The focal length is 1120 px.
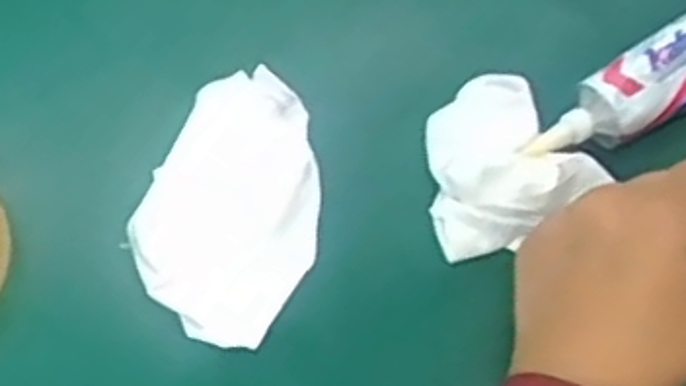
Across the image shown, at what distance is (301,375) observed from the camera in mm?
462

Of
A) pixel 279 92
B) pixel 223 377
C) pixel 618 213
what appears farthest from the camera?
pixel 279 92

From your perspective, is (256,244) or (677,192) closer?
(677,192)

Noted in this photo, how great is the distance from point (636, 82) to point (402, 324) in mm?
145

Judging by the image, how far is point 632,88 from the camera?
0.489 metres

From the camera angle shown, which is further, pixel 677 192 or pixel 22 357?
pixel 22 357

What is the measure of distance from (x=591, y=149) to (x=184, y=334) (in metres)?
0.193

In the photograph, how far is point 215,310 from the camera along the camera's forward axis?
0.473 meters

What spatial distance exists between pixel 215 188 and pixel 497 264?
128 millimetres

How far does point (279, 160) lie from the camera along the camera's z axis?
50.8 cm

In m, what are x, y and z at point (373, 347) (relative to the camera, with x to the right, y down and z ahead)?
(0.013, 0.065, 0.467)

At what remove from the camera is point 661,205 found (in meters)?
0.410

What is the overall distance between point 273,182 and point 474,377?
0.124 m

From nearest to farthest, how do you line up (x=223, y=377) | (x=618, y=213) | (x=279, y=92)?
(x=618, y=213)
(x=223, y=377)
(x=279, y=92)

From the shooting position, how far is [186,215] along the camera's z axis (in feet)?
1.595

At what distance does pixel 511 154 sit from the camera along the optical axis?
477mm

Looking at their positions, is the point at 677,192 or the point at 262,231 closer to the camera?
the point at 677,192

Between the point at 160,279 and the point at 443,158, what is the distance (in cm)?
13.2

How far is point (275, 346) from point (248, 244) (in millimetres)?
48

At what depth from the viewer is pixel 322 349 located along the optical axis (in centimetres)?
46.7

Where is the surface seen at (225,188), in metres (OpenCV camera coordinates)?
(-0.052, -0.002, 0.497)

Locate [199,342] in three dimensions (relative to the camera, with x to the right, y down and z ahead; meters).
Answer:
(-0.060, 0.063, 0.469)

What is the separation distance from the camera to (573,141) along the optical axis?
0.493 m
